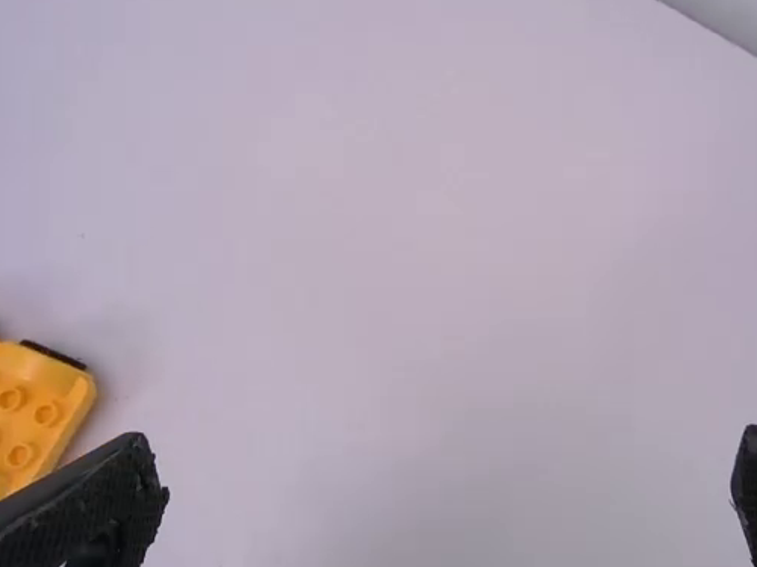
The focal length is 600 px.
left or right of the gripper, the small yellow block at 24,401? left
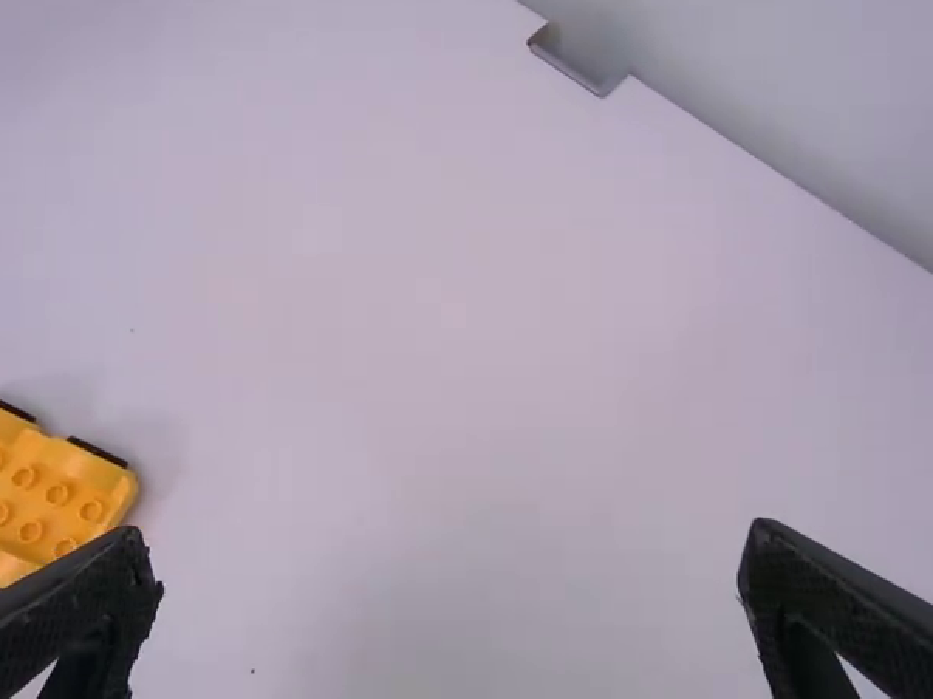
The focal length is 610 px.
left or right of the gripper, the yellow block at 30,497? left
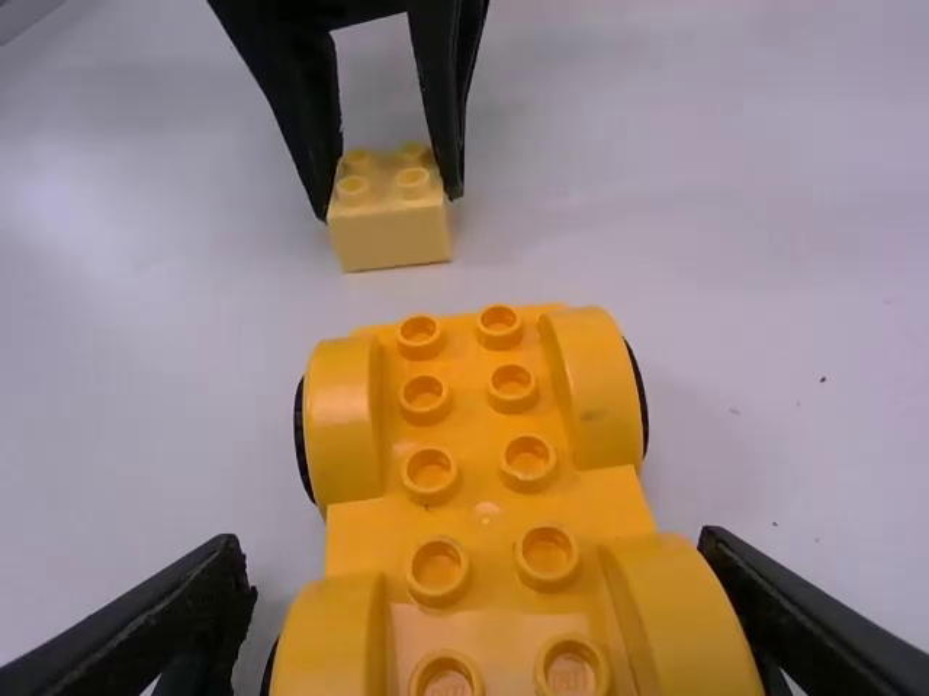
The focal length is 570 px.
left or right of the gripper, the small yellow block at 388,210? left
